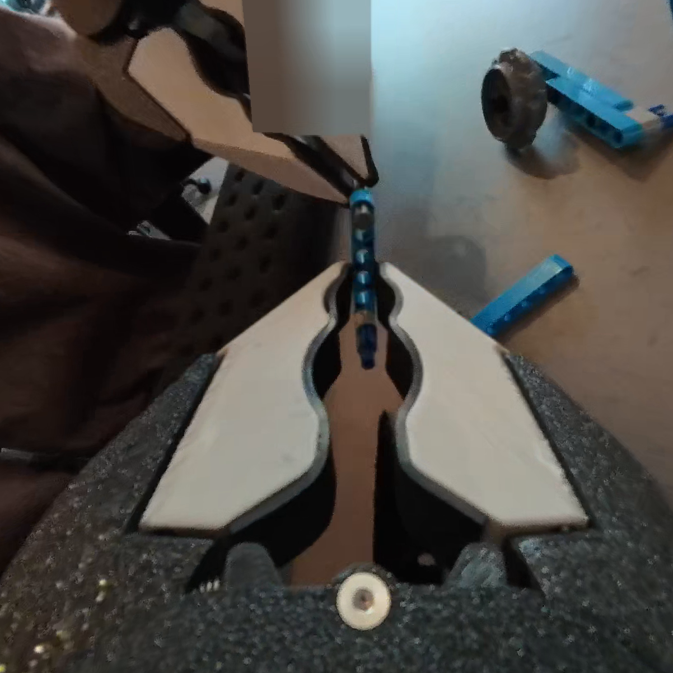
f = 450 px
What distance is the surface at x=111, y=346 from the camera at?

14.2 in

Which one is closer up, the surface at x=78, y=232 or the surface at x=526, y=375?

the surface at x=526, y=375

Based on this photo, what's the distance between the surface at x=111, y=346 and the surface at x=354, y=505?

10.3 in

